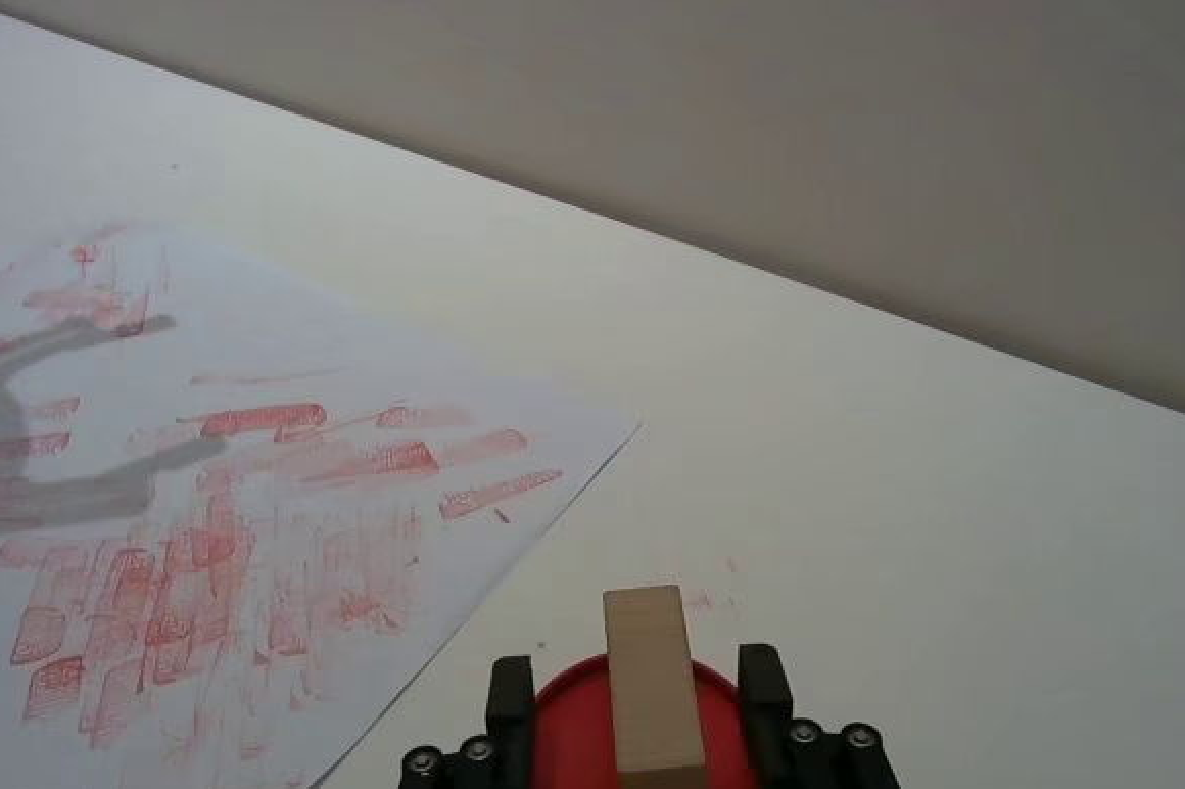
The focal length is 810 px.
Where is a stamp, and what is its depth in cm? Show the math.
Pixel: (652, 698)
Edges: (612, 714), (698, 706)
Size in the image = √((698 - 612)² + (714 - 706)²) = 86 px
True size ≈ 1.6 cm
Depth = focal length · true size / size in the image = 810 · 1.6 / 86 = 15.1 cm
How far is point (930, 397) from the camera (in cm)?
31.4
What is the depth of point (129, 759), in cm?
19.9
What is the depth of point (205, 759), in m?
0.200
